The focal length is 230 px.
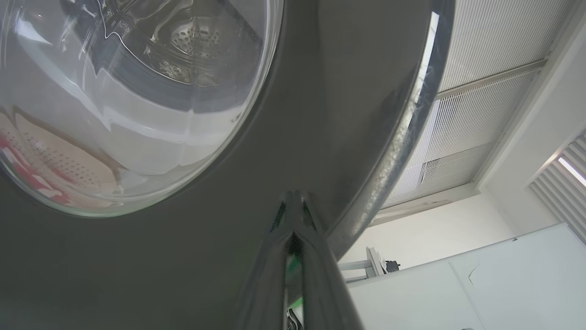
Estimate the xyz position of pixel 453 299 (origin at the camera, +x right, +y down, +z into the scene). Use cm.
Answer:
(89.7, 79.1, 120.2)

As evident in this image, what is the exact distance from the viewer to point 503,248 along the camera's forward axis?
1.251 meters

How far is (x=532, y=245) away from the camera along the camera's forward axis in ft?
3.981

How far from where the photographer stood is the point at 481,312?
3.727 ft

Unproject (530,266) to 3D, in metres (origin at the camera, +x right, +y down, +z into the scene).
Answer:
(1.331, 0.603, 1.169)

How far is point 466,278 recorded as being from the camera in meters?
1.233

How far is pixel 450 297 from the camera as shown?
47.73 inches

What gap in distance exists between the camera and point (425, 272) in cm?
130.8

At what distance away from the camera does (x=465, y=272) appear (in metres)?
1.252

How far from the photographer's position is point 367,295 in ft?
4.375

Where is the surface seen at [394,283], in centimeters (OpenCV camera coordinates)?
(61.2, 75.6, 132.4)

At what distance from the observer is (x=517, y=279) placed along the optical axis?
116.0cm
